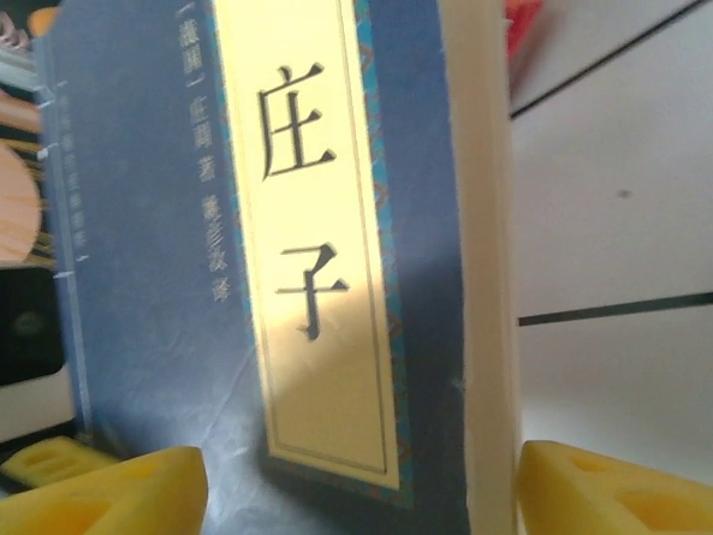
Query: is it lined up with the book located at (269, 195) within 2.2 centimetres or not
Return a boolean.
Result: false
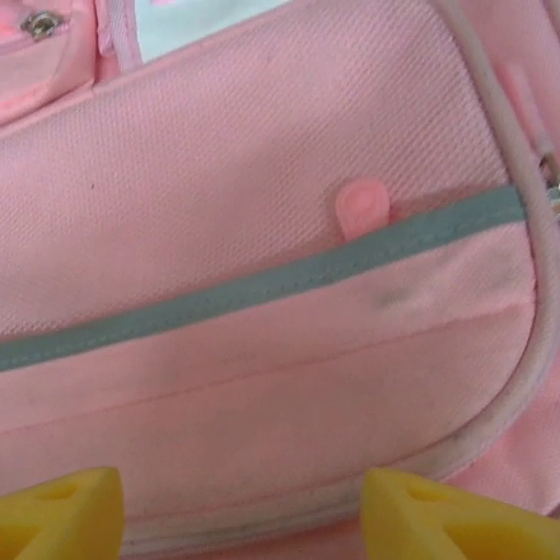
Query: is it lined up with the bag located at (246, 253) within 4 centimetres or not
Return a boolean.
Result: true
